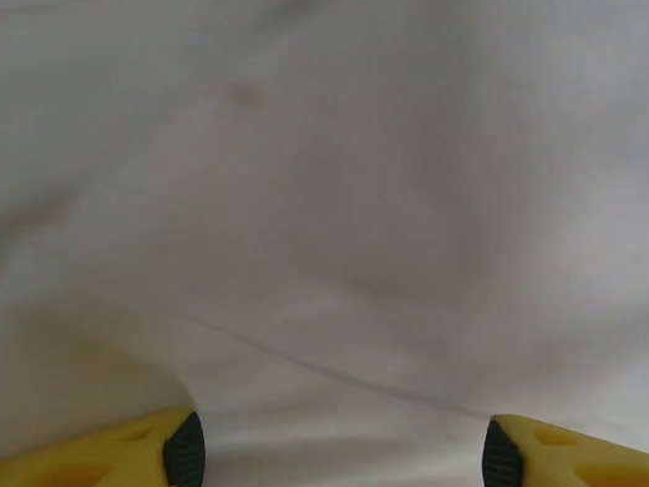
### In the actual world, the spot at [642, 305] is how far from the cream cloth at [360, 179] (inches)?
I'd say 4.1 inches.

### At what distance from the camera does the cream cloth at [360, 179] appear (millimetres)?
Somewhere near 106 millimetres.

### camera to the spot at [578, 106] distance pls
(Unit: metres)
0.120 metres from the camera.

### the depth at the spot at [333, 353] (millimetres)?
The depth is 113 millimetres.

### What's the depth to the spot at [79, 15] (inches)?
3.2 inches from the camera.

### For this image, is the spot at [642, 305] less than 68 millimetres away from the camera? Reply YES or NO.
NO

